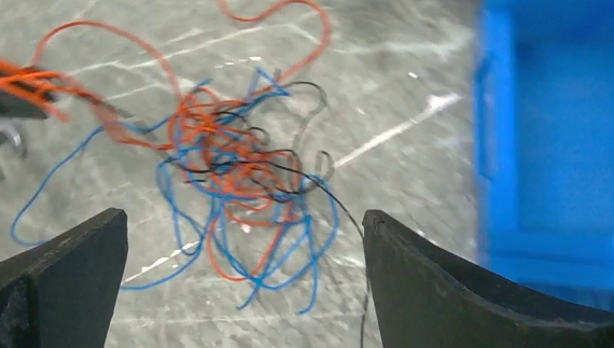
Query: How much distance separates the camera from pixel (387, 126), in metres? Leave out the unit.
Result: 0.34
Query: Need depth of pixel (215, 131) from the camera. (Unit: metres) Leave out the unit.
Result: 0.35
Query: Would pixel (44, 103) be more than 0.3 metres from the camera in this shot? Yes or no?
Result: no
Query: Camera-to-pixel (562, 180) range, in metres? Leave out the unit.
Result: 0.32
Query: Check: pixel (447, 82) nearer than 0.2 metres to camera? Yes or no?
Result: no
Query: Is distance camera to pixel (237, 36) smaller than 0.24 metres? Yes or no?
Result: no
